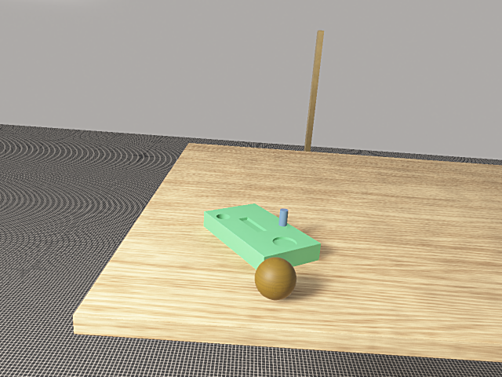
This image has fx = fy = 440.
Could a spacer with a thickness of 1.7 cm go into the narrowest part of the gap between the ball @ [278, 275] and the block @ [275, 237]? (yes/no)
yes

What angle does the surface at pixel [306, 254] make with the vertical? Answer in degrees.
roughly 0 deg

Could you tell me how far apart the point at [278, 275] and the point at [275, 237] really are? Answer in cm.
roughly 15.1 cm

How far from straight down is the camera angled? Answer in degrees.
roughly 72 deg

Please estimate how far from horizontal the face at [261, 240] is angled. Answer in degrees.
roughly 0 deg

